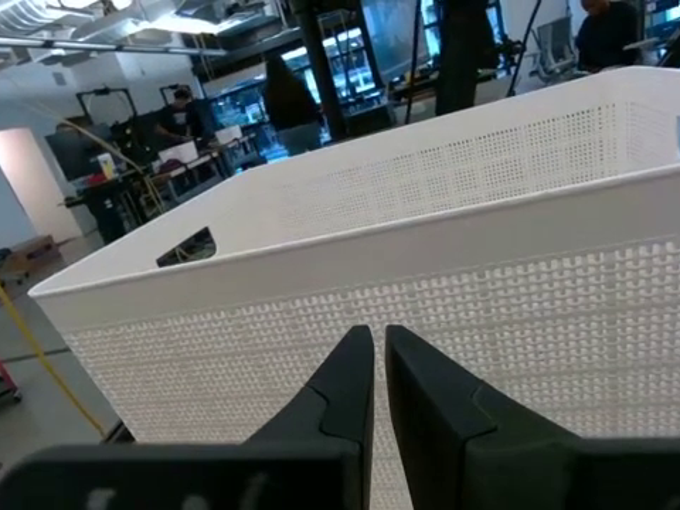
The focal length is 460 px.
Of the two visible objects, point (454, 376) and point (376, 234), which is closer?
point (454, 376)

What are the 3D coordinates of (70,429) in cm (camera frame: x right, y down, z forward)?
(-128.6, 83.3, 213.2)

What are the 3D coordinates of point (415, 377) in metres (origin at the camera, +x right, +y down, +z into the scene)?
(0.013, 0.021, 0.078)

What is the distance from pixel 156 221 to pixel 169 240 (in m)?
0.017

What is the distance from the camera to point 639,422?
0.549 ft

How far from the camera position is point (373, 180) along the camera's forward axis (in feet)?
1.450

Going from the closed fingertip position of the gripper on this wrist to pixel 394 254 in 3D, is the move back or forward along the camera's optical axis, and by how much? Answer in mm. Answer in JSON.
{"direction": "forward", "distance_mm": 53}

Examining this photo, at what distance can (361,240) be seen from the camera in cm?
16.4

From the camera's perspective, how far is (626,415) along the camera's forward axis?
0.167 meters

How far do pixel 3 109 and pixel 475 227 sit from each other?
21.214 feet

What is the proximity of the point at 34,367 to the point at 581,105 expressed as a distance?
138.06 inches

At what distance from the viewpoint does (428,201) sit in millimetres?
435

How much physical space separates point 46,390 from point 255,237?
2.805 m

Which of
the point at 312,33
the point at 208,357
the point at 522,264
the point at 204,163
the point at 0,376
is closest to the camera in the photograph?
the point at 522,264

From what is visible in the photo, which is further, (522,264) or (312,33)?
(312,33)

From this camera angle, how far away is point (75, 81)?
16.727 feet

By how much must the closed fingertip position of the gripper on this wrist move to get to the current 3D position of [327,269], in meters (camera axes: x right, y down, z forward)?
(-0.012, -0.015, 0.063)

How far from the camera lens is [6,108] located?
200.66 inches

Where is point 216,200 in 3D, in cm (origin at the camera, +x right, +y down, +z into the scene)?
(-11.2, -4.9, 41.1)

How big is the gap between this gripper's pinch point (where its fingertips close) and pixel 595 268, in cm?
8.5

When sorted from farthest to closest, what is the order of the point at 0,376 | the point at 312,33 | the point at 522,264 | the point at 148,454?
the point at 0,376 → the point at 312,33 → the point at 522,264 → the point at 148,454

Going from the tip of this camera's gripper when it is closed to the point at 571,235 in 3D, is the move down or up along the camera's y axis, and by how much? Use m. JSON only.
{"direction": "up", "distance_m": 0.026}

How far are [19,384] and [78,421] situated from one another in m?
0.942

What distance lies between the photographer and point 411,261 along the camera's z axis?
163 mm

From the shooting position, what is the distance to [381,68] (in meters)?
1.067

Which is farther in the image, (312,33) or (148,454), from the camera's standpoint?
(312,33)

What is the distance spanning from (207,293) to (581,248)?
141 mm
